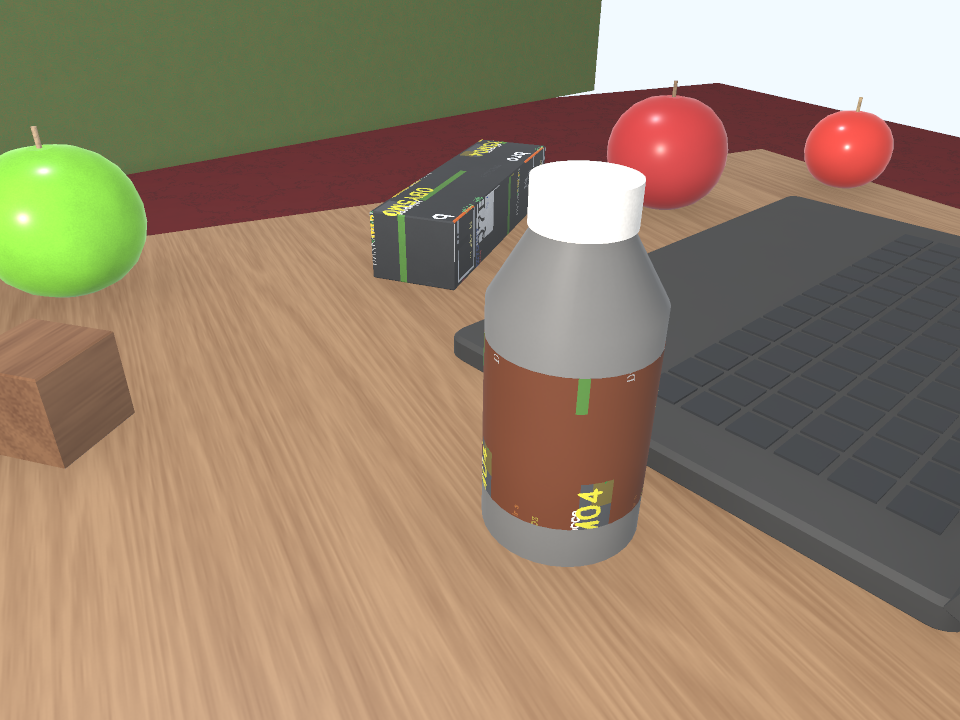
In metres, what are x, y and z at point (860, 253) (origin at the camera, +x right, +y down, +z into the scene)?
(0.217, -0.061, 0.420)

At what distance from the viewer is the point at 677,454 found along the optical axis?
25.5cm

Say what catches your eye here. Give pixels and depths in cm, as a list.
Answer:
- box (453,215): 38.8 cm
- block (59,391): 25.4 cm

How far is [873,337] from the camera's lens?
13.04 inches

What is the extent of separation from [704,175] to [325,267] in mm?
252

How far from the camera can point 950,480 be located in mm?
242

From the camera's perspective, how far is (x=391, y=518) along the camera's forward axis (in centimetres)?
24.3

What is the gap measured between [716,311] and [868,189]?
30.6cm

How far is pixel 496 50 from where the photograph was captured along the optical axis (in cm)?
479.8

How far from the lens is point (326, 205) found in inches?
124.31

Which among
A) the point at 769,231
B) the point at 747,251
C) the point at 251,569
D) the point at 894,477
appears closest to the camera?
the point at 251,569

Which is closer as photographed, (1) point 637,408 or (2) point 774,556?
(1) point 637,408

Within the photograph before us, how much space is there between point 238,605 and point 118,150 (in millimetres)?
3782

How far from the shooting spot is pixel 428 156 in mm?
3875

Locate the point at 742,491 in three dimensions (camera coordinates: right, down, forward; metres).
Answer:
(0.085, 0.043, 0.239)

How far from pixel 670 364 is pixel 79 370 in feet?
0.744

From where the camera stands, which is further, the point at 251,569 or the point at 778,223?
the point at 778,223

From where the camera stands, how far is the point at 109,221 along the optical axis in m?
0.358
